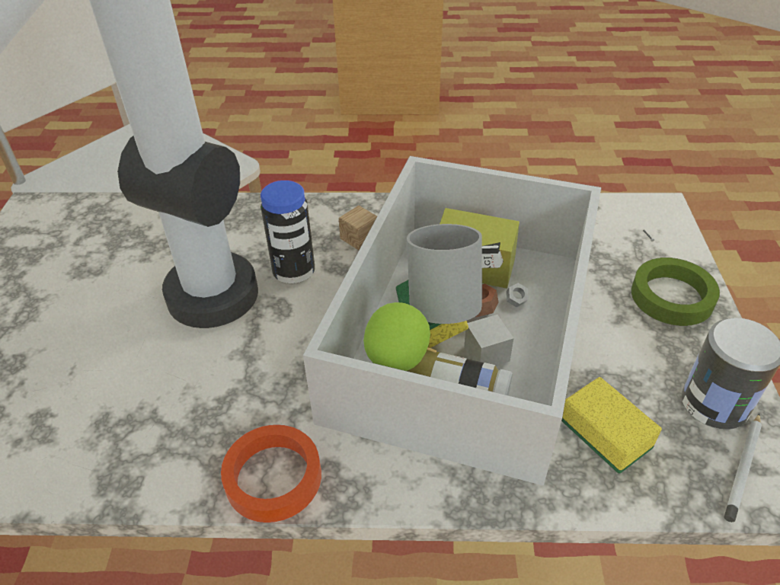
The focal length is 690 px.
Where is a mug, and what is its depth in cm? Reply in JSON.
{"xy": [445, 272], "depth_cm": 73.0}
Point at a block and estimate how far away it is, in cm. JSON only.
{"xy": [489, 340], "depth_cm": 80.5}
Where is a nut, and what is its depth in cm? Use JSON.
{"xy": [521, 291], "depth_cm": 90.5}
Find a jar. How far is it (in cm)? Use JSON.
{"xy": [288, 231], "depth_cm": 87.5}
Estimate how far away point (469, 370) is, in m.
0.736
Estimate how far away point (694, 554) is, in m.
1.412
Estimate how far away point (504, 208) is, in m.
0.950
